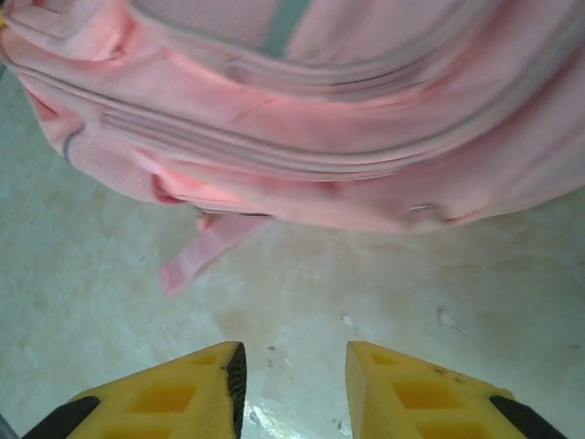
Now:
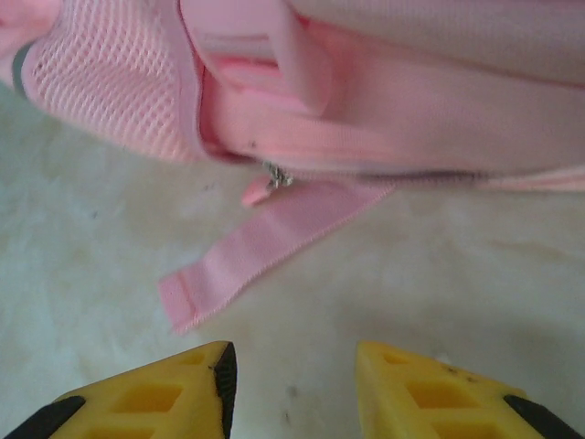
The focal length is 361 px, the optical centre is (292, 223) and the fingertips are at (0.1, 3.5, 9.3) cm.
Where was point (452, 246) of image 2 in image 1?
[348, 255]
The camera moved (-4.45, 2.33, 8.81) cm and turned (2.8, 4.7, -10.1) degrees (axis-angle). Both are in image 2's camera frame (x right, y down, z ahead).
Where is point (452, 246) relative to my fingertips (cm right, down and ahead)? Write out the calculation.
Same point in image 1: (348, 255)
Lens distortion: small
Without the rotation = (348, 255) rotated by (-2.8, -4.7, 10.1) degrees = (310, 279)
Shift in x = 310 - 452 = -142 px
Pixels from centre = 310 - 292 = 18 px
Depth = (focal length * move right - pixels from centre * move ahead) / shift = (361 * (-4.45) - 18 * 8.81) / (-142) = (-1606.45 - 158.58) / (-142) = -1765.03 / (-142) = 12.4 cm
Right of the camera = (x - centre x) * depth / focal length = (452 - 292) * 12.4 / 361 = 5.5 cm
Down from the camera = (y - centre y) * depth / focal length = (246 - 223) * 12.4 / 361 = 0.8 cm
From the fingertips = (right, down, depth) - fingertips = (5.5, 0.8, 12.4) - (0.1, 3.5, 9.3) = (5.4, -2.7, 3.1) cm
Between the fingers? no
